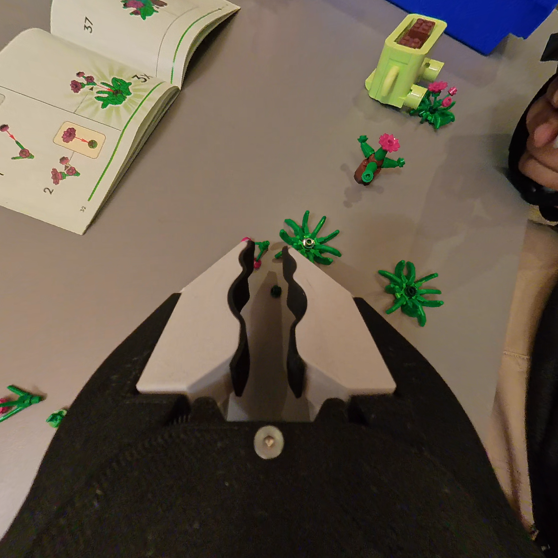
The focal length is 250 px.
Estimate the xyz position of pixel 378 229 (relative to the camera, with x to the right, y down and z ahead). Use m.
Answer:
(0.076, -0.039, 0.194)

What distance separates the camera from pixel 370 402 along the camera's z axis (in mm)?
63

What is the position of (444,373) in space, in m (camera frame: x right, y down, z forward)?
(0.109, 0.062, 0.171)

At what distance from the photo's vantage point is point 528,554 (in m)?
0.043

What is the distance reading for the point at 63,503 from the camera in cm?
4.6

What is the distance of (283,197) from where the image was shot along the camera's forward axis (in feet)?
0.608

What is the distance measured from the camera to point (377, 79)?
0.221 meters

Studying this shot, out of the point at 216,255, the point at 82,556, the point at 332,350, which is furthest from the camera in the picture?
the point at 216,255

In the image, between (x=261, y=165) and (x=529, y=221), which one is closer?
(x=261, y=165)

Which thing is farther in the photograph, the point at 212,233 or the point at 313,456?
the point at 212,233

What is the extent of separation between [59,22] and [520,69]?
1.565 feet

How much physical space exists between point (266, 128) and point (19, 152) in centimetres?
16.5

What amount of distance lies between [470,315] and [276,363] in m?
0.148

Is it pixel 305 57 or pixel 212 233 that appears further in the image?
pixel 305 57

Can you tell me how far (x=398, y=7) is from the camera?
0.958 feet

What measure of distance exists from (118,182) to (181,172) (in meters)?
0.041

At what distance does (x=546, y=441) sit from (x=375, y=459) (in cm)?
21.8

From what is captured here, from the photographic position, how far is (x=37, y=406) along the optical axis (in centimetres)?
12.2

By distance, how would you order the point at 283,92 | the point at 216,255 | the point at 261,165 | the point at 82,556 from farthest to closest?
the point at 283,92 > the point at 261,165 > the point at 216,255 > the point at 82,556

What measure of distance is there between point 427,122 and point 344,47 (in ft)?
0.375

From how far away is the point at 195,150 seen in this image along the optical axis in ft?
0.597

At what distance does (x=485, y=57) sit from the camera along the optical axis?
0.296m

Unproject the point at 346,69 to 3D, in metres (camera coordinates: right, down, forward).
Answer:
(0.066, -0.206, 0.241)
